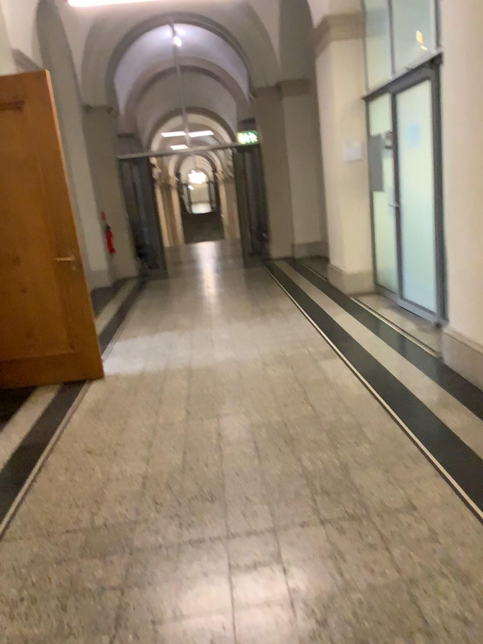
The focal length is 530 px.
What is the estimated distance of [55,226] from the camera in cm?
412

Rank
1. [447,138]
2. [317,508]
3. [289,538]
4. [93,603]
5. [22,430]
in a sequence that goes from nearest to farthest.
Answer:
[93,603] < [289,538] < [317,508] < [447,138] < [22,430]

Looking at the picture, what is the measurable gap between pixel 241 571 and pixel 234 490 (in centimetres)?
55

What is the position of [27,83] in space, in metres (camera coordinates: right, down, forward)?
(-1.58, -1.74, 3.93)

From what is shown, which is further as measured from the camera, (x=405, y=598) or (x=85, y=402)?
(x=85, y=402)

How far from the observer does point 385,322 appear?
4.98 m

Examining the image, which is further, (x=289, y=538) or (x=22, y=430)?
(x=22, y=430)

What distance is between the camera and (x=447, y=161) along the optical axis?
3354 millimetres

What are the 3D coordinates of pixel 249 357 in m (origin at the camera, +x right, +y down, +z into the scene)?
(0.06, 0.31, 4.51)

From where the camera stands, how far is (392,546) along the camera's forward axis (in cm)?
205

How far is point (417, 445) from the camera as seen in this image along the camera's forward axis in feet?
9.07

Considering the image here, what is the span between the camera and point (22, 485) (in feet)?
9.25

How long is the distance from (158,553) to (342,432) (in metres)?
1.27

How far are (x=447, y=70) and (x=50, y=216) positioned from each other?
9.65 ft

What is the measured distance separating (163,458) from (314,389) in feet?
3.96

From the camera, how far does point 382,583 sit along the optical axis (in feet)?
6.15

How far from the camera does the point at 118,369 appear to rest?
459 centimetres

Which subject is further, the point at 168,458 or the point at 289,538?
the point at 168,458

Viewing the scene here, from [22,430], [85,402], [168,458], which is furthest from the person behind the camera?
[85,402]

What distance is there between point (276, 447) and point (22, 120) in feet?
9.86

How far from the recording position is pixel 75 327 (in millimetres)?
4297

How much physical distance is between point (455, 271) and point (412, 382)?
0.78 meters

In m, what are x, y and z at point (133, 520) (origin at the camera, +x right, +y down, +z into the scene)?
(-0.49, 0.90, 2.39)
